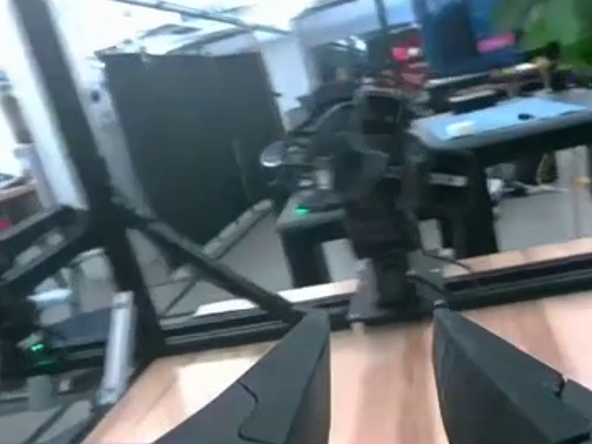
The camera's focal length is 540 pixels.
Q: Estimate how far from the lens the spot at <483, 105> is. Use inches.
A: 54.8
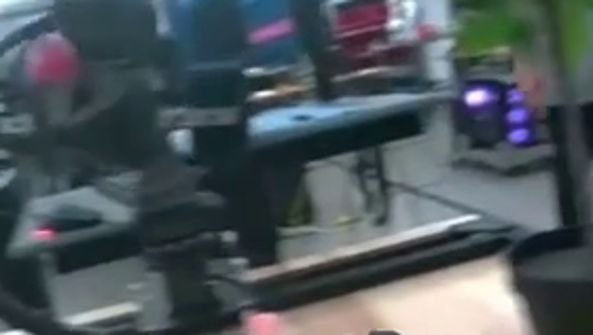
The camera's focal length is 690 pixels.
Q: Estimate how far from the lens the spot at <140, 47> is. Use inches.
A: 16.7
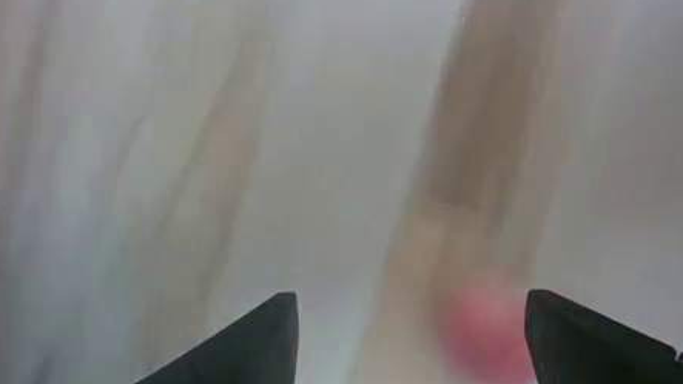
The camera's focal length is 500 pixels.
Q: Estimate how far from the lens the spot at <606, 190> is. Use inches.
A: 5.8
